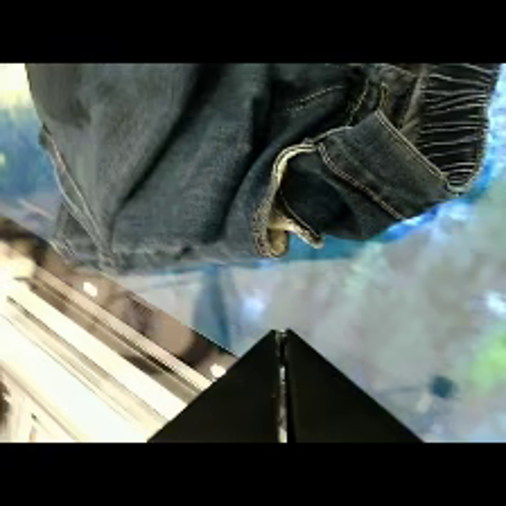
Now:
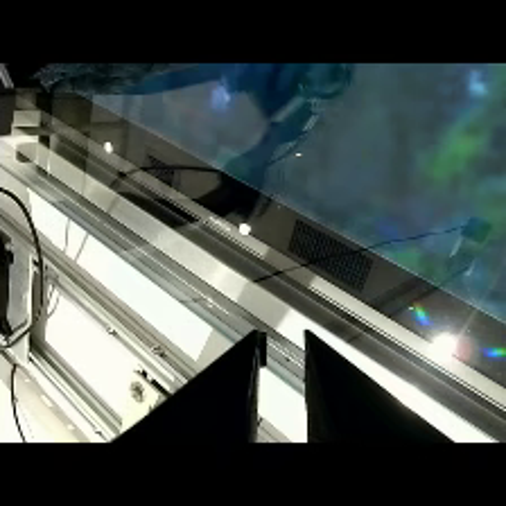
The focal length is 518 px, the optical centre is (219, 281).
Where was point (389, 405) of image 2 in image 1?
on the gripper
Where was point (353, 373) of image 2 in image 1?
on the gripper
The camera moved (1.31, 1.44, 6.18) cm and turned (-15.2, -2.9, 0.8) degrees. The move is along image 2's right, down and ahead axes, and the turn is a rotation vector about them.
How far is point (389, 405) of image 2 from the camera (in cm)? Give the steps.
Match in image 1: it moves with the camera, so can't triangulate
Depth ≈ 11.2 cm
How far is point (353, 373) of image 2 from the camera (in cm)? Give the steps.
Match in image 1: it moves with the camera, so can't triangulate
Depth ≈ 12.9 cm
